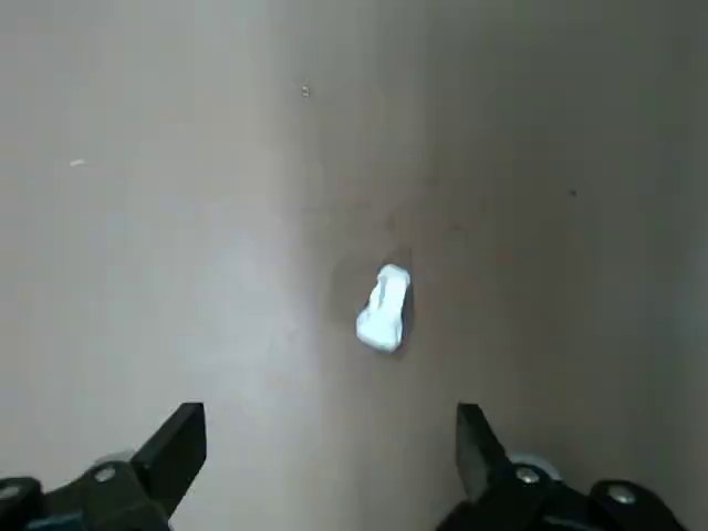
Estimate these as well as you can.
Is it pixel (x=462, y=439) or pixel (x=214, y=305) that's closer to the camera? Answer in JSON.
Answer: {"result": "pixel (x=462, y=439)"}
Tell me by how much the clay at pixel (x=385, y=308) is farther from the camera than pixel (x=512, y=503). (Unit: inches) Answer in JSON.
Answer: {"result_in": 8.2}
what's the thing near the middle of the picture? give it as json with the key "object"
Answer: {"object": "small white lump, narrower at the top"}
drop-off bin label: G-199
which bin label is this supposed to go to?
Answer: it's supposed to go to bin G-199.
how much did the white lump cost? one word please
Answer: unknown
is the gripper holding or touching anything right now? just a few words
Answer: nothing, the jaws are empty
